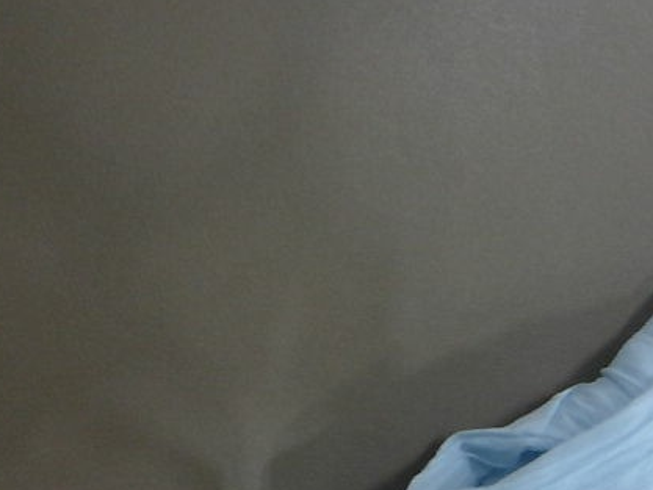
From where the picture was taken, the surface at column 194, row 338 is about seventeen centimetres away.
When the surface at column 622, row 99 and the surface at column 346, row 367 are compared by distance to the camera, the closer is the surface at column 346, row 367.
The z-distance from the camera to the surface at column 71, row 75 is sixteen centimetres.
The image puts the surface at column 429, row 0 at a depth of nineteen centimetres.
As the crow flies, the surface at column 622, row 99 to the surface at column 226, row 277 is thirteen centimetres.
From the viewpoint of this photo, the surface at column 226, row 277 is seventeen centimetres away.
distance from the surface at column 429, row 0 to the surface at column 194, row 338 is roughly eleven centimetres
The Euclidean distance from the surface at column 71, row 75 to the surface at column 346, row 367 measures nine centimetres.
